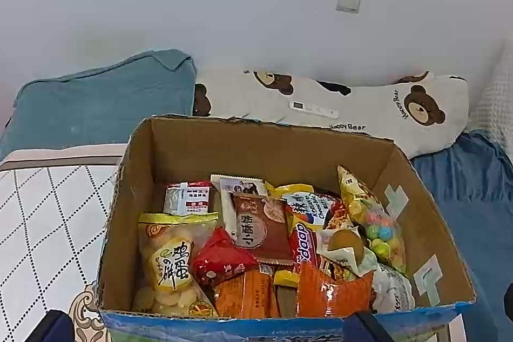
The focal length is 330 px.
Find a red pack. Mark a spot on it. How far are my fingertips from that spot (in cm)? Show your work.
Where the fingertips would meet: pixel (207, 301), depth ≈ 13.1 cm
Red pack: pixel (221, 261), depth ≈ 30.4 cm
Forward = object depth - fingertip depth = 30.4 - 13.1 = 17.3 cm
Right of the fingertips ≈ 1.3 cm
Down from the fingertips ≈ 0.9 cm
Distance = √(forward² + right² + down²) = √(17.3² + 1.3² + 0.9²) = 17.4 cm
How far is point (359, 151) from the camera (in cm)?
40.2
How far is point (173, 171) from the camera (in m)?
0.430
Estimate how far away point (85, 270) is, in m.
0.363
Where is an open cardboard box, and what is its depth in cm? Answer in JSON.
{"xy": [429, 227], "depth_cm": 31.9}
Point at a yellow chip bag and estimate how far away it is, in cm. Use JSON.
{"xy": [169, 259], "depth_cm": 31.2}
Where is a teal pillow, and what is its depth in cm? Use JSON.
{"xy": [102, 102], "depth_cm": 104.1}
